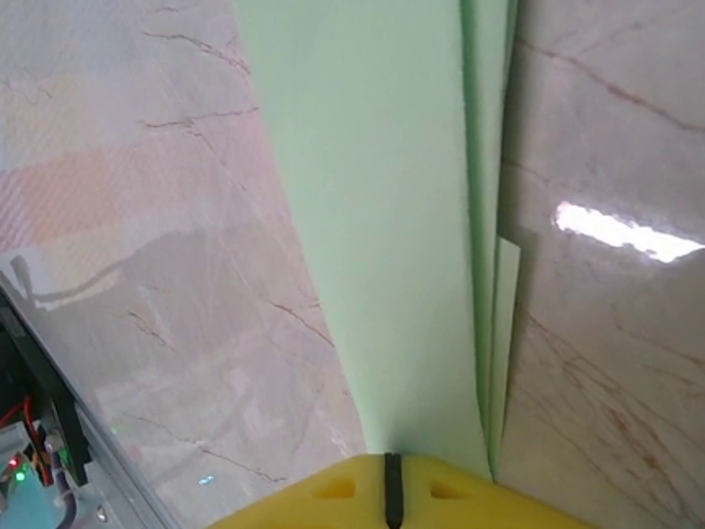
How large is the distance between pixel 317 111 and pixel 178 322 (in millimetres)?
94

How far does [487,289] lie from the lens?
6.8cm

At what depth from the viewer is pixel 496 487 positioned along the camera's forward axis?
78 mm

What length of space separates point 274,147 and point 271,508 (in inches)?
1.90

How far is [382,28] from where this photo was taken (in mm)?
67

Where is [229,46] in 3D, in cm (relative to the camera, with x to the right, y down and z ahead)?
(-1.8, -3.3, 9.6)

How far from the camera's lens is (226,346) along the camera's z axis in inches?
5.51

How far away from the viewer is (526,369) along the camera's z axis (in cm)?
6.9

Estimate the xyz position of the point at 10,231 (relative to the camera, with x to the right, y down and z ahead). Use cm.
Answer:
(-17.3, -1.7, 33.2)

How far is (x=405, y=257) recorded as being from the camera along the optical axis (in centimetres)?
7.7

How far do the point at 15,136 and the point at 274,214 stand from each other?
7.40 inches

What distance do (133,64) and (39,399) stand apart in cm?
31.6

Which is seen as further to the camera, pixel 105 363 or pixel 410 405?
pixel 105 363

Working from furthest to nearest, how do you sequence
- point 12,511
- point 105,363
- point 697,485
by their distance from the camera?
1. point 12,511
2. point 105,363
3. point 697,485

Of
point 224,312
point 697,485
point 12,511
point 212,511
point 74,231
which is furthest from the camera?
point 12,511

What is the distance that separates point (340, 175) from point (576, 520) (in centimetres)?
4.9

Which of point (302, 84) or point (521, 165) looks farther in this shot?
point (302, 84)

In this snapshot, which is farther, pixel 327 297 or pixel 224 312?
pixel 224 312

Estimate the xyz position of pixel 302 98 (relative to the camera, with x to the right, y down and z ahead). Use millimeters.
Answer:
(-6, -22, 83)

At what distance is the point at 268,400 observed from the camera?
13.1 centimetres

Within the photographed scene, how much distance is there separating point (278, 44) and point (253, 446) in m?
0.095

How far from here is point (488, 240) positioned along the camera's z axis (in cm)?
6.6

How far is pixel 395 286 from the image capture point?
0.080 m
